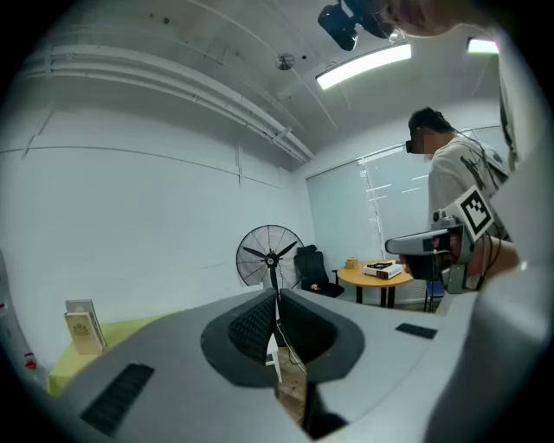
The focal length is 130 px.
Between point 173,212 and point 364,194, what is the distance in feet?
8.54

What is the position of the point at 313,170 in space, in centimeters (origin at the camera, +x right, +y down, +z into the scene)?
(75.0, -107.9, 250.9)

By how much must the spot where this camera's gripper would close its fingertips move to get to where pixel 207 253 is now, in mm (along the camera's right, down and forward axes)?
(-698, 248, 1082)

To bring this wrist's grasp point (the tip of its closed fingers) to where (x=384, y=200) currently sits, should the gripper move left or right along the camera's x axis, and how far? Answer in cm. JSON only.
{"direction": "right", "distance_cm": 170.6}

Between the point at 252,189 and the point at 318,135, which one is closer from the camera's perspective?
the point at 252,189

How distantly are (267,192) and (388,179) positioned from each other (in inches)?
78.30

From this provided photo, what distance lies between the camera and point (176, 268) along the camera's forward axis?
0.94 meters

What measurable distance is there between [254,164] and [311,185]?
121.5 centimetres

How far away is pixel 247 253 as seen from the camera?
144.1cm

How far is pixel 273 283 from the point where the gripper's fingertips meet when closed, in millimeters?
1457

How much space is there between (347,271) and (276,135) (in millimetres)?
2196

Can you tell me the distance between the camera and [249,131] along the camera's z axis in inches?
80.20

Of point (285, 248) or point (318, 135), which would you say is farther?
point (318, 135)

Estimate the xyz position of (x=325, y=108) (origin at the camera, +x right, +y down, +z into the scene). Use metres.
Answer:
(1.087, -2.548, 2.260)

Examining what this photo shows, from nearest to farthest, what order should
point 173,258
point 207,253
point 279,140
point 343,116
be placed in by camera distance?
point 173,258 < point 207,253 < point 279,140 < point 343,116

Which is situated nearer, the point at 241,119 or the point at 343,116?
the point at 241,119

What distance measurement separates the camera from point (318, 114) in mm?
2310

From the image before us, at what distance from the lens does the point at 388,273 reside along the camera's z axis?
3.205ft

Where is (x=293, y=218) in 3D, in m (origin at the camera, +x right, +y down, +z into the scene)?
(0.308, -0.083, 2.495)

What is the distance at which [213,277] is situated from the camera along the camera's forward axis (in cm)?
118.4

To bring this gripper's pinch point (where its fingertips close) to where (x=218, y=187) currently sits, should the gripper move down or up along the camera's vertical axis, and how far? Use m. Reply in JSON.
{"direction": "up", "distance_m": 0.467}

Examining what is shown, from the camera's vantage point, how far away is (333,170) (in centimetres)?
226.2

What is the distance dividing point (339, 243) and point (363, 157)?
1.60 m

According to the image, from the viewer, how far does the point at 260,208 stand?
1886 mm

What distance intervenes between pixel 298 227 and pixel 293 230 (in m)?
0.21

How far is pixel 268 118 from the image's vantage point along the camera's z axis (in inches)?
56.22

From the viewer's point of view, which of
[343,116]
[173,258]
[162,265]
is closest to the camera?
[162,265]
